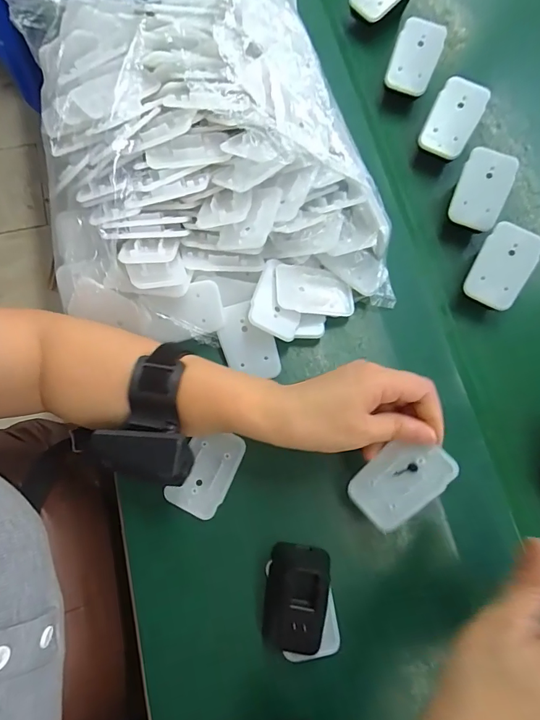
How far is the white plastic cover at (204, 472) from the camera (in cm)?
32.9
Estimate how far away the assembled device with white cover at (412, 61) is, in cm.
40.3
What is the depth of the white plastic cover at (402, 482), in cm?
29.1
